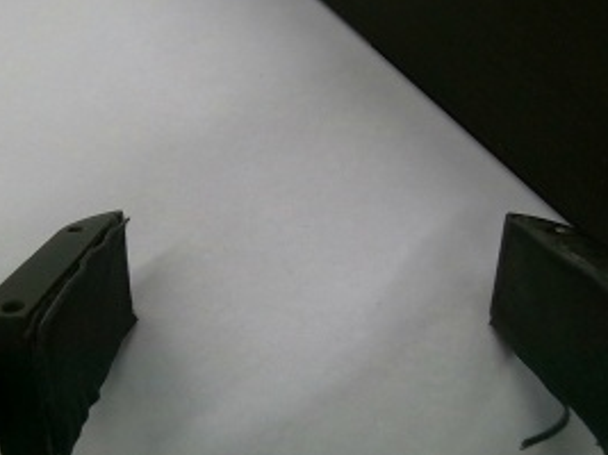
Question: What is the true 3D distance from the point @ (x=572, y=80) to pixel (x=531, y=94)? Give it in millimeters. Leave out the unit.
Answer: 10

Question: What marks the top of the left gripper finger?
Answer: Two small round holes

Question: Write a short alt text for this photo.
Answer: Two dark gripper fingers are held open over a plain white surface, with a black area in the upper right corner.

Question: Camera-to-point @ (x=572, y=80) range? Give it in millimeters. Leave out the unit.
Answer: 94

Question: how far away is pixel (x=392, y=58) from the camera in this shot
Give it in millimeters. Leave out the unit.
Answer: 134

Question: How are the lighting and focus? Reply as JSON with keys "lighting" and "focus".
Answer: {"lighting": "dim", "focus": "slightly soft"}

